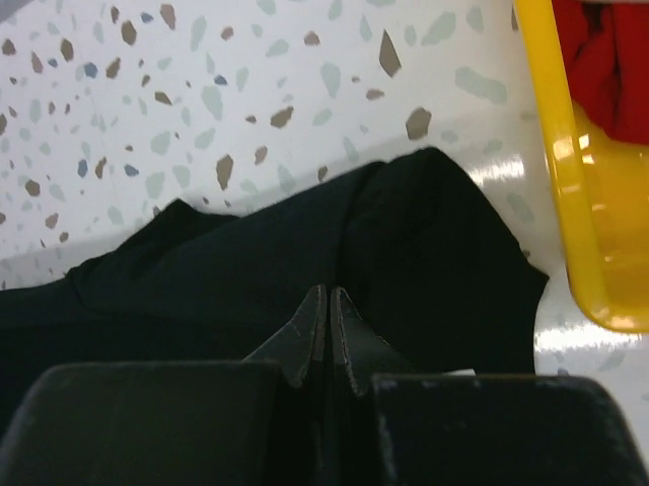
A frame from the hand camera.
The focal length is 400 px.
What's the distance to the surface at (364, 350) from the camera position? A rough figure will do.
3 inches
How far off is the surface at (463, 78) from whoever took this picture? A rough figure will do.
9 inches
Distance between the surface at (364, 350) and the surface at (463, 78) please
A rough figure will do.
8 inches
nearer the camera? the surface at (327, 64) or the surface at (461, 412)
The surface at (461, 412)
